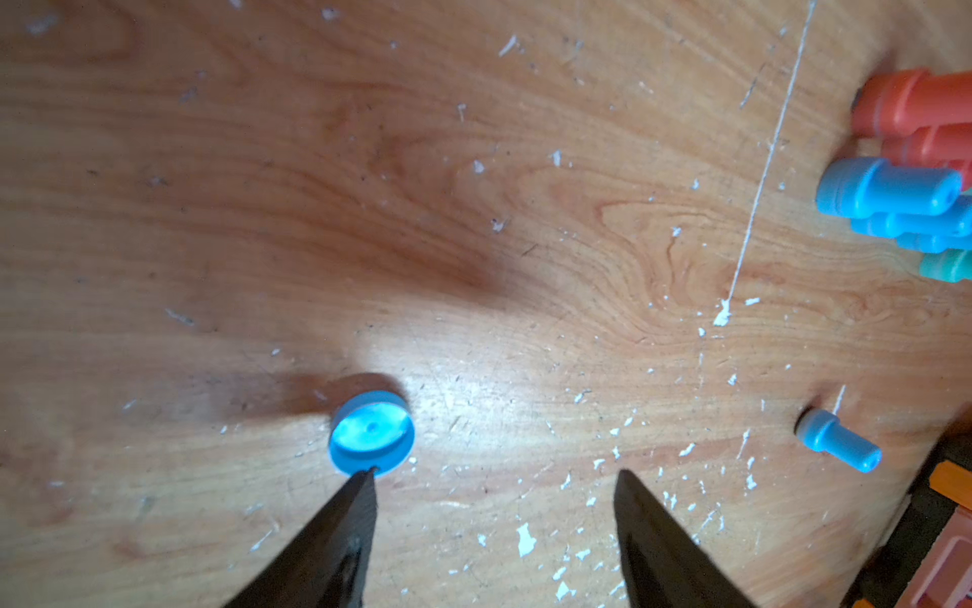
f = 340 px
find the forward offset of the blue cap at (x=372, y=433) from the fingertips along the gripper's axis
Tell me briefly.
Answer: Looks like 18 millimetres.
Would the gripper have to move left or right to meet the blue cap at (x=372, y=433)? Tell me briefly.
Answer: It's left for the blue cap at (x=372, y=433).
